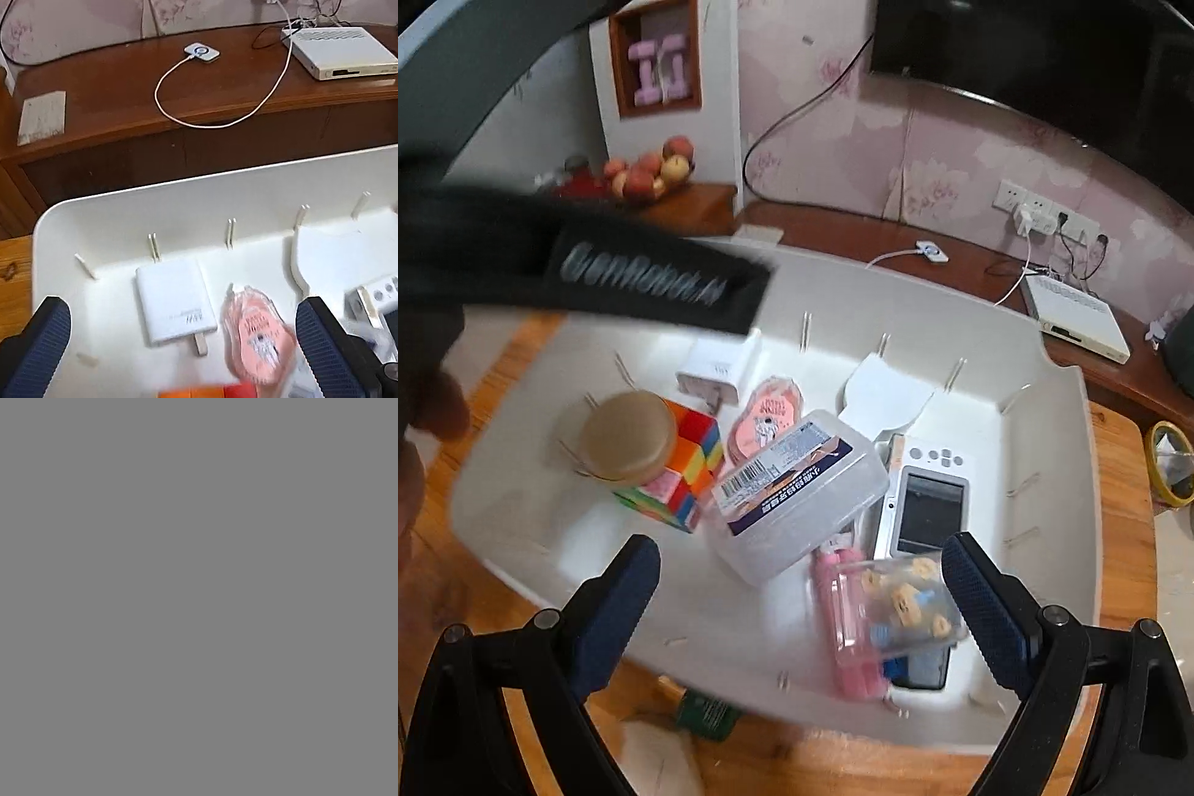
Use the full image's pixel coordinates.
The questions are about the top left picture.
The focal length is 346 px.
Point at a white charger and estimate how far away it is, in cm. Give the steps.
Pixel: (176, 308)
Endpoints: (143, 316), (210, 302)
Size in pixels = √((210 - 143)² + (316 - 302)²) = 68 px
True size ≈ 4.5 cm
Depth = focal length · true size / size in pixels = 346 · 4.5 / 68 = 22.9 cm
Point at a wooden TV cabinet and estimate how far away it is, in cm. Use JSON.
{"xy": [235, 92], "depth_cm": 81.0}
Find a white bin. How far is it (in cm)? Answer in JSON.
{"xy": [67, 239], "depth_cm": 21.6}
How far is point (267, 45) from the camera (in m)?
0.928
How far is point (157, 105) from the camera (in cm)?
80.1
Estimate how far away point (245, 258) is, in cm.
26.5
